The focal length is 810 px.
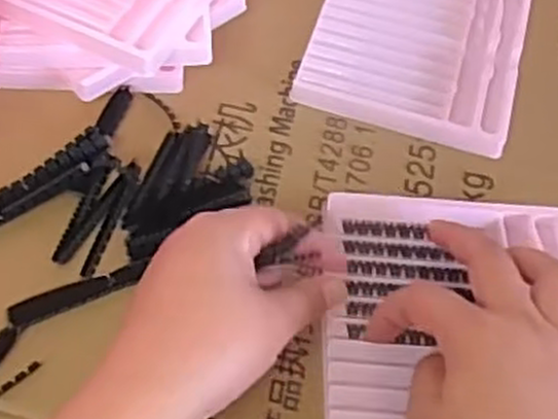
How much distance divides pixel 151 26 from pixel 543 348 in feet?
0.88

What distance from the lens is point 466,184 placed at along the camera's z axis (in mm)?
503

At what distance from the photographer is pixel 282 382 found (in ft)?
1.40

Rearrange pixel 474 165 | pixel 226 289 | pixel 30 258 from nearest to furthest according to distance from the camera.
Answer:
1. pixel 226 289
2. pixel 30 258
3. pixel 474 165

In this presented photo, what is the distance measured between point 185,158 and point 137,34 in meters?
0.08

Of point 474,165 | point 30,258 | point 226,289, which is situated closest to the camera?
point 226,289

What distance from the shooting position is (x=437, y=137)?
51.4 cm

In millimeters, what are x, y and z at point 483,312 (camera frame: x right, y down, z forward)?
(89, 44, 380)

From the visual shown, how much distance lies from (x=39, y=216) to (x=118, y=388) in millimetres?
150

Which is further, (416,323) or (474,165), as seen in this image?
(474,165)

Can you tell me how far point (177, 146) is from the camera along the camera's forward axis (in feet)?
1.58

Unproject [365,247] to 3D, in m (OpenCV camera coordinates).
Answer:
(0.047, 0.020, 0.470)

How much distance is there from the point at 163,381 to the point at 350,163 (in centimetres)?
21.0

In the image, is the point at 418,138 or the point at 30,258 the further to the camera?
the point at 418,138

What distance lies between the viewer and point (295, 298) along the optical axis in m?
0.40

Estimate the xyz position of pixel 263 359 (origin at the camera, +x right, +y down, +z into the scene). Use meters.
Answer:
(-0.008, 0.066, 0.376)

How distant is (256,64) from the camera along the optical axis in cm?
53.6

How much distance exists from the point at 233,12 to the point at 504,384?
294 millimetres

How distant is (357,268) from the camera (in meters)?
0.46

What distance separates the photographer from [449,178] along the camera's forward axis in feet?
1.66

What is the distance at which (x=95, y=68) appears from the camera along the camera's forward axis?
18.83 inches

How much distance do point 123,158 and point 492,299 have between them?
21.9 cm

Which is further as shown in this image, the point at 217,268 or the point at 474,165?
the point at 474,165
